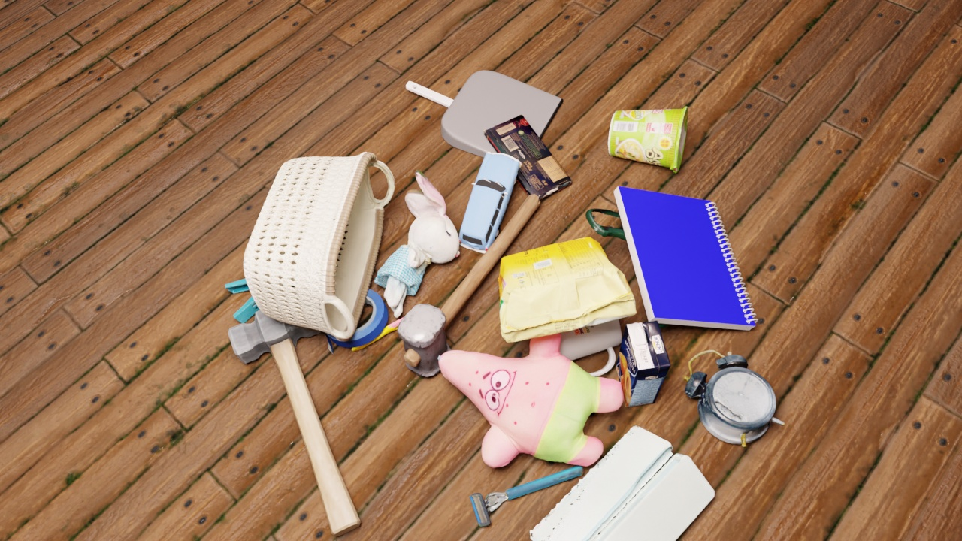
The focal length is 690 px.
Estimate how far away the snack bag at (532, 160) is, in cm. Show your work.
Edge pixels: (501, 123), (555, 192)
Real size parallel to the image plane ~ 13.9 cm
Size in the image = sqrt((555 - 501)**2 + (192 - 123)**2) = 88 px
Distance = focal length * real size / size in the image = 690 * 13.9 / 88 = 109.0 cm
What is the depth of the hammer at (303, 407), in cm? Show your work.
Edge pixels: (248, 322), (358, 525)
Real size parallel to the image plane ~ 30.3 cm
Size in the image = sqrt((358 - 248)**2 + (525 - 322)**2) = 231 px
Distance = focal length * real size / size in the image = 690 * 30.3 / 231 = 90.5 cm
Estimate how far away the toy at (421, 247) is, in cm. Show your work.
Edge pixels: (440, 194), (394, 317)
Real size parallel to the image plane ~ 19.0 cm
Size in the image = sqrt((440 - 394)**2 + (317 - 194)**2) = 131 px
Distance = focal length * real size / size in the image = 690 * 19.0 / 131 = 100.1 cm
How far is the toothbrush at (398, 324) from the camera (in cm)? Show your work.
Edge pixels: (351, 349), (445, 317)
Real size parallel to the image plane ~ 14.0 cm
Size in the image = sqrt((445 - 351)**2 + (349 - 317)**2) = 99 px
Distance = focal length * real size / size in the image = 690 * 14.0 / 99 = 97.6 cm
